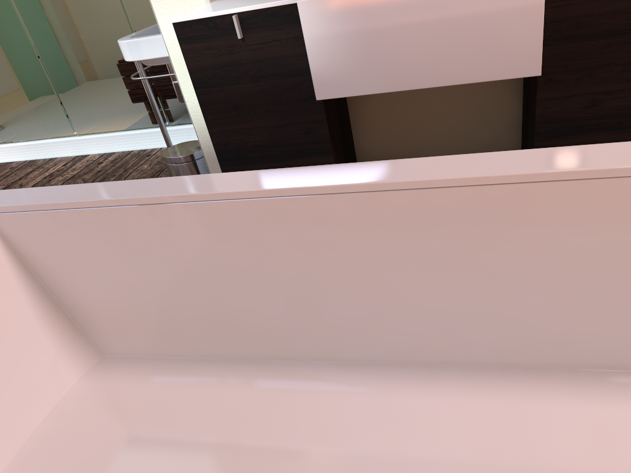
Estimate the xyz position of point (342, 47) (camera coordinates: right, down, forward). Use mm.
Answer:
(75, -589, 1522)

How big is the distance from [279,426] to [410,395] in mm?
238

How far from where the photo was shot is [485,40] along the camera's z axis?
1.44m

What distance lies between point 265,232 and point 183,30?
1009mm

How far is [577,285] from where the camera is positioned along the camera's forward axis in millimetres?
887

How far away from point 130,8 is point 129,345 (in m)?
2.56

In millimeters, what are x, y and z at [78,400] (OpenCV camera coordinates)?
(-481, 289, 1109)

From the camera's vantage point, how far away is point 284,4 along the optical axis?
5.13 ft

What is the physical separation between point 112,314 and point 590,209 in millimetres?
935

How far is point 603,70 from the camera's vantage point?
149cm

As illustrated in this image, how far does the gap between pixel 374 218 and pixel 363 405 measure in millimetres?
336

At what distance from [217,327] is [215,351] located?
0.19 ft

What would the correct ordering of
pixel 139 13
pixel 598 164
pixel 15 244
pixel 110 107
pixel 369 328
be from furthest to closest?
pixel 110 107 > pixel 139 13 > pixel 15 244 > pixel 369 328 > pixel 598 164

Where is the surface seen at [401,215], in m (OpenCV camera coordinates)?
(0.14, -0.07, 0.88)

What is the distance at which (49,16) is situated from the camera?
3200 mm

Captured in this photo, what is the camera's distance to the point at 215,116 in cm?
181

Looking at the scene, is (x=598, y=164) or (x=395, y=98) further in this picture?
(x=395, y=98)

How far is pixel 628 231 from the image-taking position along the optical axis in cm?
81

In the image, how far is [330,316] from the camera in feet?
3.40

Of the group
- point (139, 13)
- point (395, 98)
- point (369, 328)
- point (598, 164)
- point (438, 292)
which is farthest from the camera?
point (139, 13)

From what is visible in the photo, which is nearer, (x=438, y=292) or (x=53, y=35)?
(x=438, y=292)

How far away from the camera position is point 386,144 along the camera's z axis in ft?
7.03
